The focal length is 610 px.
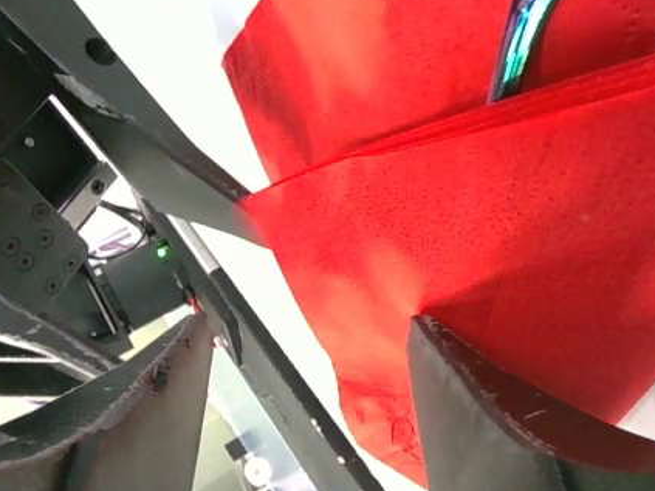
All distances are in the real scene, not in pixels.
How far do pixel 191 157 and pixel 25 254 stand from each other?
0.070m

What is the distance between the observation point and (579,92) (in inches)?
3.39

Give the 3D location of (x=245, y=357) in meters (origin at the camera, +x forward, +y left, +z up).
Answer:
(0.483, 0.066, -0.089)

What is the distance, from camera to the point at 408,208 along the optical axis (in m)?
0.131

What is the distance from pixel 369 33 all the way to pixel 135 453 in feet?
0.316

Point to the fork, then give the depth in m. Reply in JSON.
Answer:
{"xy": [527, 27], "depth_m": 0.094}

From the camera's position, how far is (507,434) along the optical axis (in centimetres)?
7.7

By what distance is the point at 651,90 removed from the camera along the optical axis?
77mm

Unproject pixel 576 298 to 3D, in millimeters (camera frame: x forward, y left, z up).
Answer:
(105, -43, -9)

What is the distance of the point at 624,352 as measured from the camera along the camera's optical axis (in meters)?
0.103

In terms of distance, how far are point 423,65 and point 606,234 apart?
5.1cm

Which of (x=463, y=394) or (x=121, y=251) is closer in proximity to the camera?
(x=463, y=394)

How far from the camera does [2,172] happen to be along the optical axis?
7.40 inches

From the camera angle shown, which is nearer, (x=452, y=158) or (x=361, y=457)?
(x=452, y=158)

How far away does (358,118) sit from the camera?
153 millimetres

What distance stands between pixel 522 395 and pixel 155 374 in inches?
2.34

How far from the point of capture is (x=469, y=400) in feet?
0.299
